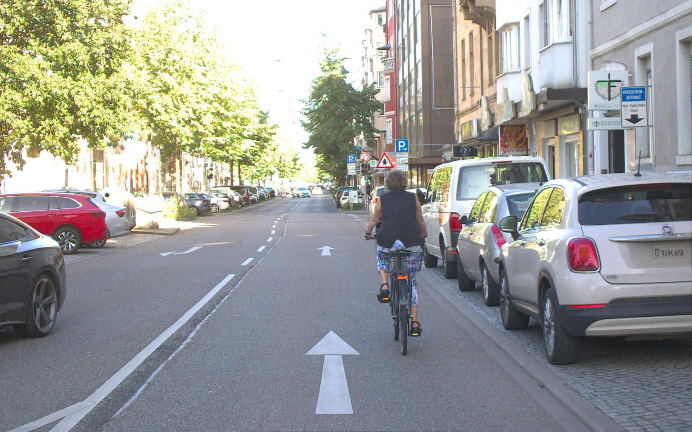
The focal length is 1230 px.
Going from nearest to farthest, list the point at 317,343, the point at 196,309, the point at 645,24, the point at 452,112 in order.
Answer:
the point at 317,343, the point at 196,309, the point at 645,24, the point at 452,112

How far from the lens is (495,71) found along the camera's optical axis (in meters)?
47.5

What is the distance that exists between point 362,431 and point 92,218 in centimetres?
2258

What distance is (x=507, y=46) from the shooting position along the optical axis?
4435 centimetres

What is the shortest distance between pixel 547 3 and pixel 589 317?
2621 centimetres

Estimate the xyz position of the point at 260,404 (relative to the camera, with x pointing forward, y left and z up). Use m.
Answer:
(8.63, 0.58, -1.34)

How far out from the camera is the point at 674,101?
22.5 metres

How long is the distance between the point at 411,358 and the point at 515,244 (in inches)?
95.5

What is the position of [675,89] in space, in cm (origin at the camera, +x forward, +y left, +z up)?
(2253, -605, 222)

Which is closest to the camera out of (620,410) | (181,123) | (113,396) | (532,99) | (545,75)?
(620,410)

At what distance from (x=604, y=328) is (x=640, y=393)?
0.91 m

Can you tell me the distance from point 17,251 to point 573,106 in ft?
71.0

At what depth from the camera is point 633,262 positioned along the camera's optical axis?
9734 mm

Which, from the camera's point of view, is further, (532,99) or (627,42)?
(532,99)

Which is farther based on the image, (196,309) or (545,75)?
(545,75)

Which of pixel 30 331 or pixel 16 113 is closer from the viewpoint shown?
pixel 30 331

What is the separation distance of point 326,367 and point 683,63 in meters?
13.7

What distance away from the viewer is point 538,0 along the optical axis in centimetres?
3648

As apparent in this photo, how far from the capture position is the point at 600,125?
29.2 m

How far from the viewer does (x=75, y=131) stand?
1498 inches

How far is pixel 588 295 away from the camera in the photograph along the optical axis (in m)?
9.79

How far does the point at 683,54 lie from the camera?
21.9m

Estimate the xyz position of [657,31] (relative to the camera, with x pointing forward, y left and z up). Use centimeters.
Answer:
(2359, -599, 341)
